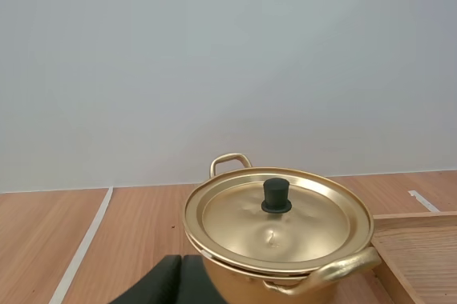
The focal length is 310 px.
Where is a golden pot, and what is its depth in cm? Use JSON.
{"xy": [278, 291], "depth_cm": 22.9}
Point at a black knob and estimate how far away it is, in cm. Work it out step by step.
Location: (275, 195)
Opposite edges: (276, 178), (276, 213)
Size in the image = 213 - 178 = 35 px
True size ≈ 3.2 cm
Distance from the camera = focal length · true size / size in the image = 310 · 3.2 / 35 = 28.3 cm
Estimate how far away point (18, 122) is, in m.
0.443
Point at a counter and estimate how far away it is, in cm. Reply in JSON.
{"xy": [26, 249], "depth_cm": 37.1}
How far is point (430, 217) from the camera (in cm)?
35.5
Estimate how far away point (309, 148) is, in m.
0.478
